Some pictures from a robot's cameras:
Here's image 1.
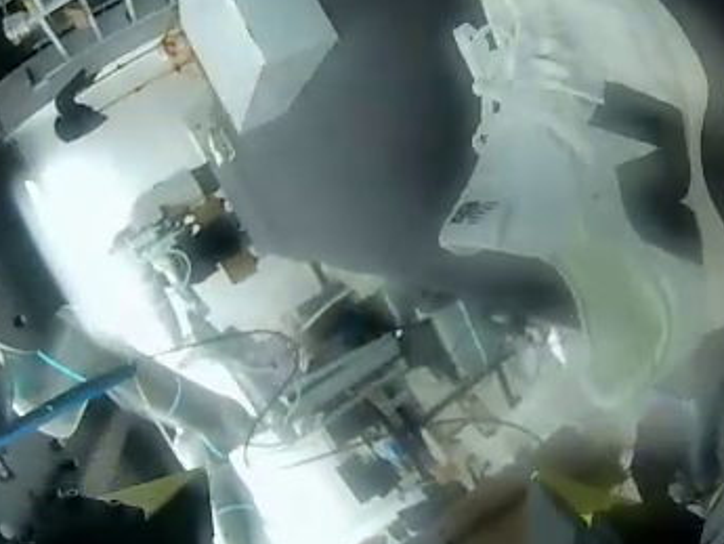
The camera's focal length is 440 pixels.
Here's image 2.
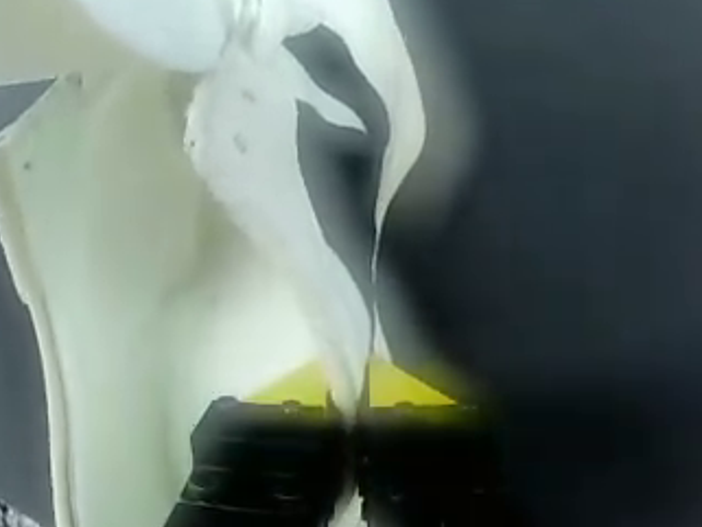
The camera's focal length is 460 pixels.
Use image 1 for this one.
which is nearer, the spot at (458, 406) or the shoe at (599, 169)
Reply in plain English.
Pretty sure it's the shoe at (599, 169).
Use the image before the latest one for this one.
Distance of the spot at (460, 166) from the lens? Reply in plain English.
Maybe 0.45m.
